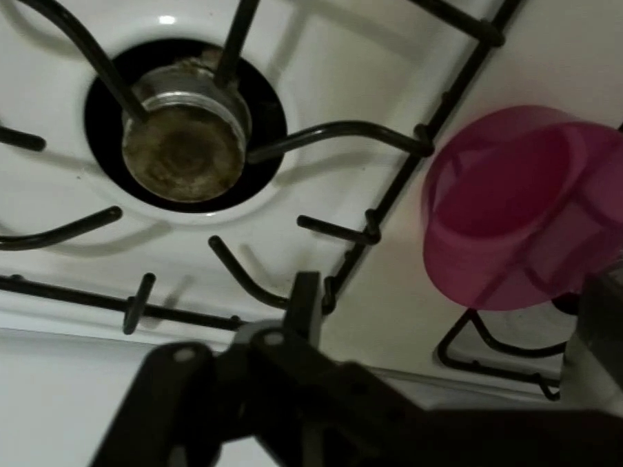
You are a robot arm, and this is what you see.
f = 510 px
How far back from the lens is the surface at (599, 110)? Give it in cm.
Answer:
28.1
Which would the camera see as farther away: the surface at (185, 377) or the surface at (87, 426)?
Answer:
surface at (87, 426)
Give me the depth of the surface at (523, 28). Give it in cm.
Answer:
24.7
If I'm looking through this camera, how far away is the surface at (293, 25)? Give it in cm.
Answer:
24.7
